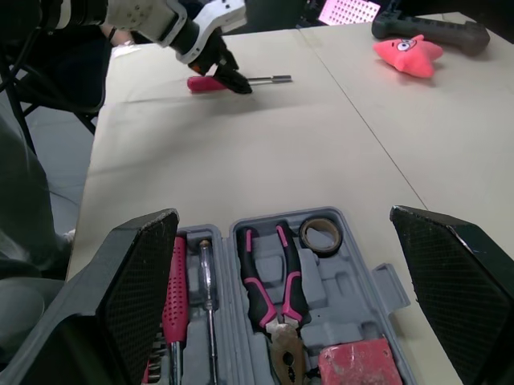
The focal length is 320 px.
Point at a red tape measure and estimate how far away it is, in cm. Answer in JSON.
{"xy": [358, 366], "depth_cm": 23.3}
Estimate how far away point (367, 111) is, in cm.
48.0
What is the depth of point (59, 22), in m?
0.303
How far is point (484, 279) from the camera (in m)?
0.062
